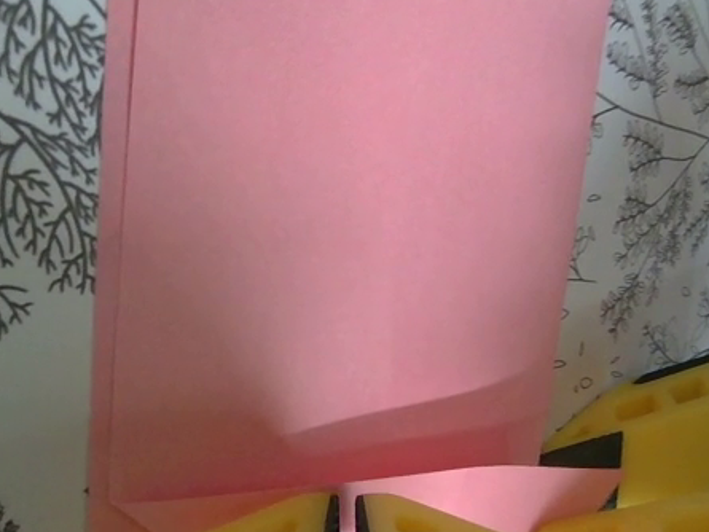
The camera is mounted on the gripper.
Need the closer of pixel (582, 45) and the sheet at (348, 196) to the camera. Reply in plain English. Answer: Looks like the sheet at (348, 196).
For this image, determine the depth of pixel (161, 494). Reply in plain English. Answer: Maybe 86mm.
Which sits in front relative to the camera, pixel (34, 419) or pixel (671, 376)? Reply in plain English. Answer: pixel (34, 419)
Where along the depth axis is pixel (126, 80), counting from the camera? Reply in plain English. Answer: Approximately 76mm.
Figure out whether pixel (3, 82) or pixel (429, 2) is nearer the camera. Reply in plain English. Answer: Pixel (3, 82) is the nearer one.
